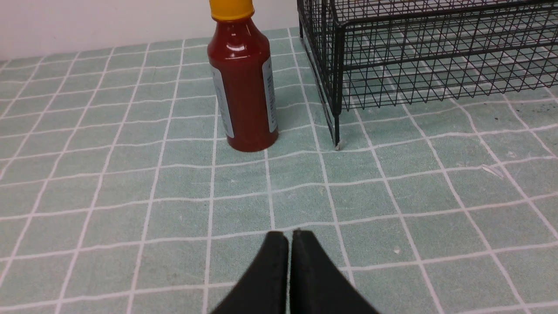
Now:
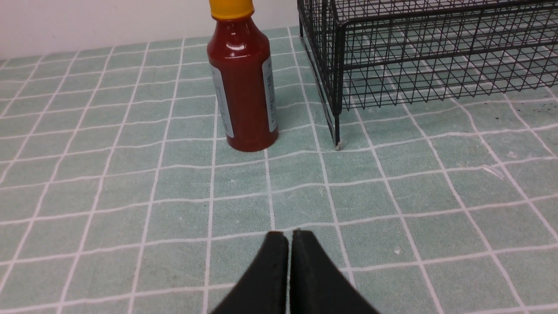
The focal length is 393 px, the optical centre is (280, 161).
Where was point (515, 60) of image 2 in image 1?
[514, 61]
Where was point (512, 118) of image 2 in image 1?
[511, 119]
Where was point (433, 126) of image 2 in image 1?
[433, 127]
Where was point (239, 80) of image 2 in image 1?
[240, 80]
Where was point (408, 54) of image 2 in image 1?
[407, 55]
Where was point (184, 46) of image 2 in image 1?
[184, 47]
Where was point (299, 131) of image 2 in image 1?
[299, 132]
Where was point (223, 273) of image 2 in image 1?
[224, 272]
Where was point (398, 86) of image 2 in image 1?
[398, 86]
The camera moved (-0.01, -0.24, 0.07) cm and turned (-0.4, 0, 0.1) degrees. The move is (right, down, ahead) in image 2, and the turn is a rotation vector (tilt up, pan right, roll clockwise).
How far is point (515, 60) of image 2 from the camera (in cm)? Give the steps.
Match in image 1: (514, 61)
Lens distortion: small
With the camera's turn undone = (514, 61) rotated by (0.4, 0, -0.1) degrees = (514, 58)
Disparity in y = 58 - 60 = -2 px, too small to triangulate
Estimated depth: about 44.8 cm
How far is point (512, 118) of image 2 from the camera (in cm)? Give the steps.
Match in image 1: (511, 119)
Lens distortion: small
With the camera's turn undone = (511, 119) rotated by (0.4, 0, -0.1) degrees = (511, 116)
Disparity in y = 116 - 118 = -2 px, too small to triangulate
Estimated depth: about 36.9 cm
